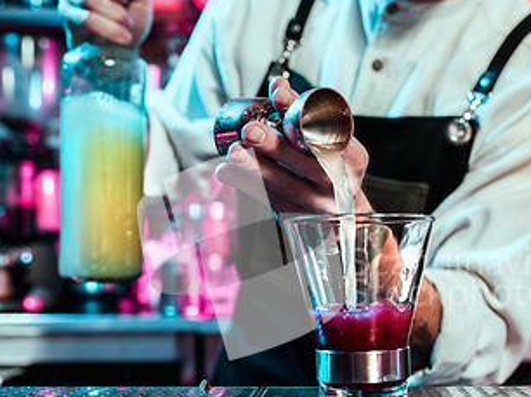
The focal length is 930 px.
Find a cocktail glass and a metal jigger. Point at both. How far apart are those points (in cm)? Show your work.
Cocktail glass: at (361, 300), depth ≈ 58.1 cm
Metal jigger: at (295, 125), depth ≈ 60.0 cm
Difference in the image plane ≈ 11.9 cm
Depth difference = 60.0 − 58.1 = 1.9 cm
Straight-line distance = √(difference in the image plane² + depth difference²) = √(11.9² + 1.9²) = 12.1 cm
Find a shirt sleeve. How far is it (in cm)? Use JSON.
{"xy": [507, 234], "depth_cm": 83.9}
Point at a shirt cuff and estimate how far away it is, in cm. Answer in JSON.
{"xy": [458, 326], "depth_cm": 78.4}
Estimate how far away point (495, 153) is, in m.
0.881
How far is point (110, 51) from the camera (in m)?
0.773
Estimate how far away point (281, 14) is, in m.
0.955
